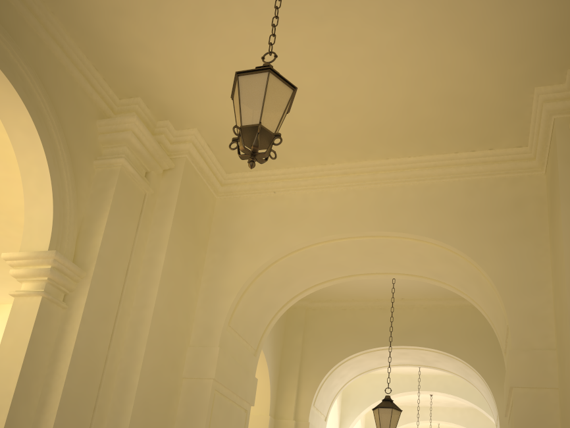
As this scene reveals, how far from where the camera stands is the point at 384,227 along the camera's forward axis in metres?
7.58

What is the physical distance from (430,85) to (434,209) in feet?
5.22

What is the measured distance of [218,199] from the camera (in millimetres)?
8692

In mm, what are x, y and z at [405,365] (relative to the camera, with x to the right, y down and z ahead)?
(2648, 3291, 12295)

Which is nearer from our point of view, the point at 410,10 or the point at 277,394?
the point at 410,10

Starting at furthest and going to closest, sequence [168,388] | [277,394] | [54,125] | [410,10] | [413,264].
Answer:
[277,394]
[413,264]
[168,388]
[54,125]
[410,10]

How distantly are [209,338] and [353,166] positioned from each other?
302 centimetres

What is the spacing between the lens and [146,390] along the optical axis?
254 inches

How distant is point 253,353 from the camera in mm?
8521

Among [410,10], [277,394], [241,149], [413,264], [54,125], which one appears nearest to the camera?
[241,149]

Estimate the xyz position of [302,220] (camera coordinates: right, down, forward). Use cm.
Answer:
(24, 10, 803)

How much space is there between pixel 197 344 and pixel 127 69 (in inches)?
135

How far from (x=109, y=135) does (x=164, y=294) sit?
79.1 inches

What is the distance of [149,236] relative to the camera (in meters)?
7.39

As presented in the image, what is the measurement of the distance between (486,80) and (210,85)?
3109 millimetres

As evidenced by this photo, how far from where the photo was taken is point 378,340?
1144cm

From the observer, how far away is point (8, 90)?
5.97m

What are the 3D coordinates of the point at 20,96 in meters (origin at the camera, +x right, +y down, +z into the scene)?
(-2.60, -1.13, 6.01)

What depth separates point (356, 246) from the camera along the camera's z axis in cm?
799

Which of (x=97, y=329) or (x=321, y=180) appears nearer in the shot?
(x=97, y=329)

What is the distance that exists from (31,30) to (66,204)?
176cm

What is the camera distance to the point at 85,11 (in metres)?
6.45
